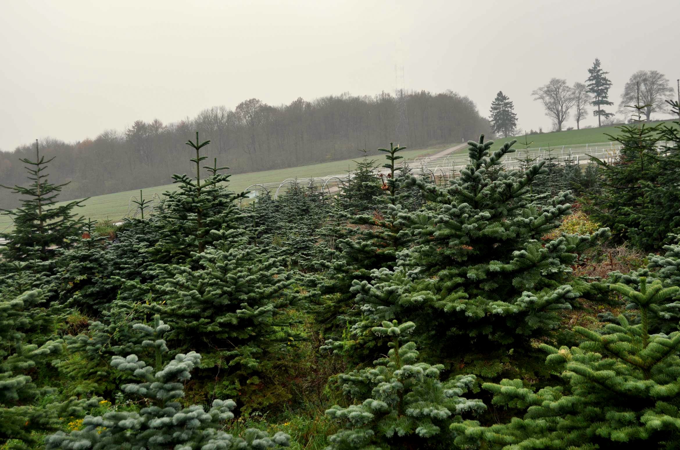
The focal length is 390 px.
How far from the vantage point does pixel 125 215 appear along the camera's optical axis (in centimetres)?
2670

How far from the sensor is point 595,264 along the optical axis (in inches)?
311

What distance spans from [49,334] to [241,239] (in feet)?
9.71

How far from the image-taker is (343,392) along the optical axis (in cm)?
315

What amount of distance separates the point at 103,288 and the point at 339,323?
5.12 metres

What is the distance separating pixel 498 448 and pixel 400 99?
233 feet

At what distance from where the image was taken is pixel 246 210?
432 inches

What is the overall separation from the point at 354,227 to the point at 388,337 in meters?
3.48

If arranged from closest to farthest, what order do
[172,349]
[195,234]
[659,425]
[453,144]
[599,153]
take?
[659,425], [172,349], [195,234], [599,153], [453,144]

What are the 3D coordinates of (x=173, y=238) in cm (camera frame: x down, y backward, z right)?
(26, -724, -309)

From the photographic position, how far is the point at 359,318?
4.86m

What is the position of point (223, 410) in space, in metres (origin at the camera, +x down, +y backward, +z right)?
(1.15, -2.42, -0.72)

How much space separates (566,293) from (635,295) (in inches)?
30.2

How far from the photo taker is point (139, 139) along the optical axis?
56.6m

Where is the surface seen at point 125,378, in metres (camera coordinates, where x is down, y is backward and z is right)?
(1.85, -4.69, -2.58)

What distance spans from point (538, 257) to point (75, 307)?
27.5 feet

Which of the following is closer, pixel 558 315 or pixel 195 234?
pixel 558 315

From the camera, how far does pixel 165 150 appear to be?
186 ft

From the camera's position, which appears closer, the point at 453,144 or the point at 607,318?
the point at 607,318

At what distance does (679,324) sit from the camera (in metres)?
2.83

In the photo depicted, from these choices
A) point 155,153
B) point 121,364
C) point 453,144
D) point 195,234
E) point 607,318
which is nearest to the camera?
point 121,364

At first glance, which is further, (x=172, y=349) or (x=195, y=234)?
(x=195, y=234)

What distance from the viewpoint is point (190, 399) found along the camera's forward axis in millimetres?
4273
